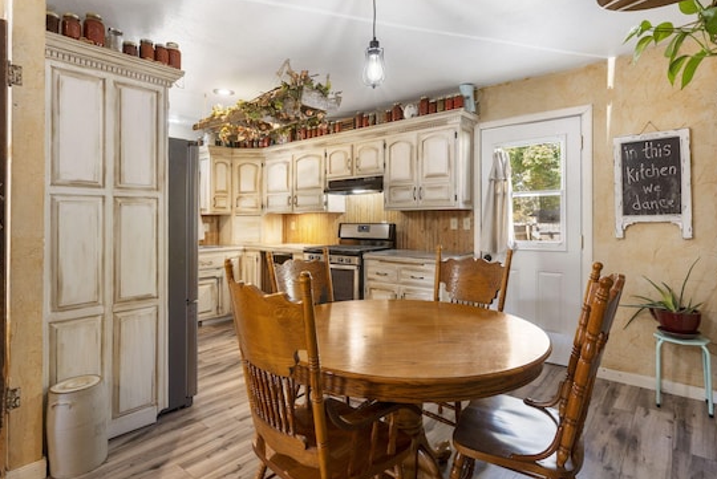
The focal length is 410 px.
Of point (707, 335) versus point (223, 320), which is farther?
point (223, 320)

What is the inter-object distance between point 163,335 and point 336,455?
1.73 metres

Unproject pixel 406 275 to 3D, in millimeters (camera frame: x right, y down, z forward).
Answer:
(452, 330, 3878)

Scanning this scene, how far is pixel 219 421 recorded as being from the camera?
2602mm

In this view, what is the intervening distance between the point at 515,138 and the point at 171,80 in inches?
113

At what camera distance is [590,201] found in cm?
336

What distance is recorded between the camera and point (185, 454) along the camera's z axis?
88.2 inches

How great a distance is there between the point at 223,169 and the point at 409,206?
2.66 m

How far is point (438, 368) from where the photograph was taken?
133cm

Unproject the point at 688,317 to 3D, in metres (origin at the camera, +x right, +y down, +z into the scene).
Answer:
(2.15, 0.51, 2.74)

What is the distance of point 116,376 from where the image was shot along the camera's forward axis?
2404 millimetres

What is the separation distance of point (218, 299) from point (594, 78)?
4.37m

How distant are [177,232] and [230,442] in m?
1.33

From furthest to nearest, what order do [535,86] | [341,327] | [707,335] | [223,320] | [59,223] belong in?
[223,320] → [535,86] → [707,335] → [59,223] → [341,327]

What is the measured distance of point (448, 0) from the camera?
236 cm

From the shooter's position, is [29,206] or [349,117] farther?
[349,117]

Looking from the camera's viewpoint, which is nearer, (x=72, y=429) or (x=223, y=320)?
(x=72, y=429)

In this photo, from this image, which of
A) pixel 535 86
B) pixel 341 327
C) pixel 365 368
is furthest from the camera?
pixel 535 86

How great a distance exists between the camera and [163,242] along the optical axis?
8.55 ft

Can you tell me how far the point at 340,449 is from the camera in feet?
4.54

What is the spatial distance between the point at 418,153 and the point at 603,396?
2507 millimetres

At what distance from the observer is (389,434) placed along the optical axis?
4.72 feet

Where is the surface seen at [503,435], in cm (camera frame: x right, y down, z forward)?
(53, 72, 155)
